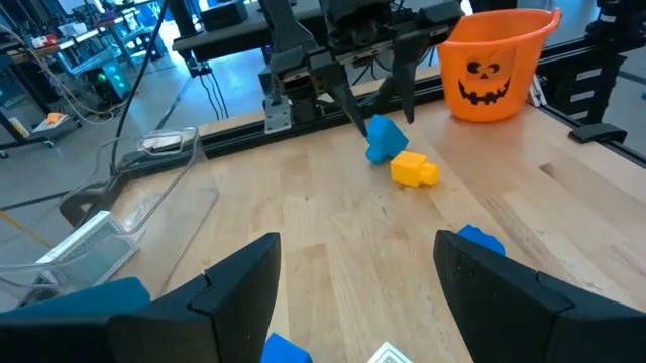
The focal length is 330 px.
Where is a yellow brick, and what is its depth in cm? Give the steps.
Location: (414, 168)
Opposite edges: (391, 169), (438, 169)
Size in the image = 438 − 391 = 47 px
Actual size ≈ 5.9 cm
Depth = focal length × actual size ÷ size in the image = 330 × 5.9 ÷ 47 = 41.4 cm
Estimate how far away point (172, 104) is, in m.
3.617
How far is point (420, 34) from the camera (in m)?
0.295
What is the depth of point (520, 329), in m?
0.066
